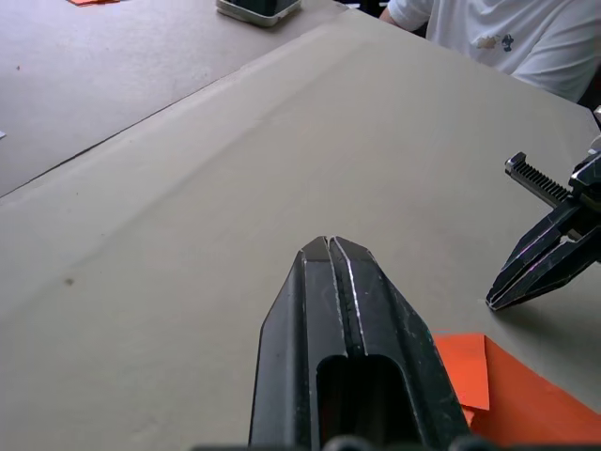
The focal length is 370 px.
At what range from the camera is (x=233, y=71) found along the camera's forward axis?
1.126ft

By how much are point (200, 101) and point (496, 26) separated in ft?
2.190

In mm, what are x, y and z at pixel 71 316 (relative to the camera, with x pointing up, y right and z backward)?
(-38, -94, -150)

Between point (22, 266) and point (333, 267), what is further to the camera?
point (22, 266)

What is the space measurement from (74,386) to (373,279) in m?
0.124

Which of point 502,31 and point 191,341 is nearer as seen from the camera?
point 191,341

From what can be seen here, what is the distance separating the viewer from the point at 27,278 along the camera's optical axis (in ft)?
0.501

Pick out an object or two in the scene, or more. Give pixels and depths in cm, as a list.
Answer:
- white shirt (506, 37): 69.3 cm

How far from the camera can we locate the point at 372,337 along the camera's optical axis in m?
0.061

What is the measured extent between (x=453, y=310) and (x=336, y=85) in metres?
0.267

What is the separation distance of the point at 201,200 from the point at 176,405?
4.49 inches

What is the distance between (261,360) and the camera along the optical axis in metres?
0.063

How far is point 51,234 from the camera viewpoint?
0.171 m

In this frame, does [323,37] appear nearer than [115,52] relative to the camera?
No

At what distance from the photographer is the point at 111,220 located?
0.618 ft

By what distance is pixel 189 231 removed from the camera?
197 millimetres

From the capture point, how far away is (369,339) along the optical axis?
0.060 metres

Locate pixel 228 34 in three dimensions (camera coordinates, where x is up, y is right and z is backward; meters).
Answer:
(0.203, -0.078, -0.391)
